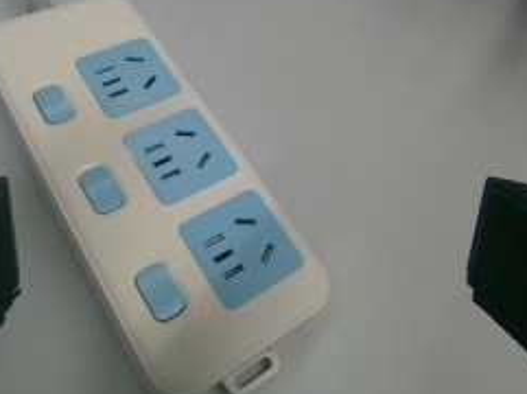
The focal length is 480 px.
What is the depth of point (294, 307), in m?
0.159
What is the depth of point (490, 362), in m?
0.189
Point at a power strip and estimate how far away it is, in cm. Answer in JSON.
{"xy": [204, 268], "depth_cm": 16.1}
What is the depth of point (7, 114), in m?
0.192
